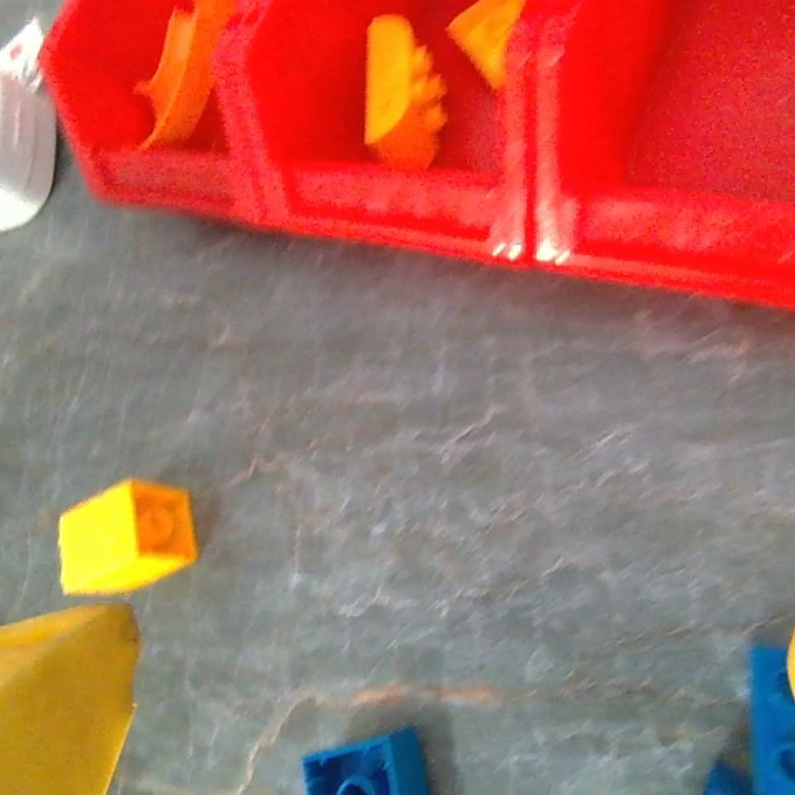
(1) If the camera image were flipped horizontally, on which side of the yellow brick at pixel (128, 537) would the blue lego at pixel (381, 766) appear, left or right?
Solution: left
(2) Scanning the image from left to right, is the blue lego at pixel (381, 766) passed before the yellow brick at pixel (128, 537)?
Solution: no
